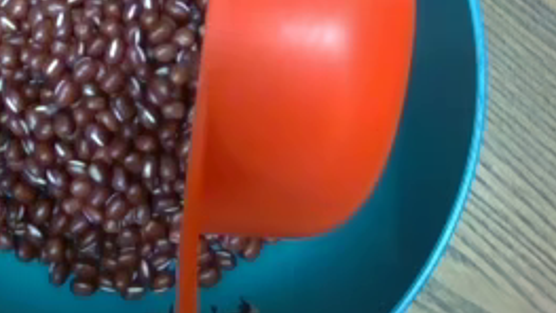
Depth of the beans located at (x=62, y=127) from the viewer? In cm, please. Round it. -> ~19 cm
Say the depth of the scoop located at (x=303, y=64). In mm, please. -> ~101 mm
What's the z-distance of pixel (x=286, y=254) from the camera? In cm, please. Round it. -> ~20 cm
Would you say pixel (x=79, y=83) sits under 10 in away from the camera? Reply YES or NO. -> YES
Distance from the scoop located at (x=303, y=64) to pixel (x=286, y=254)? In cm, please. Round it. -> ~11 cm
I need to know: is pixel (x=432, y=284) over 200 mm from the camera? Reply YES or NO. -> YES
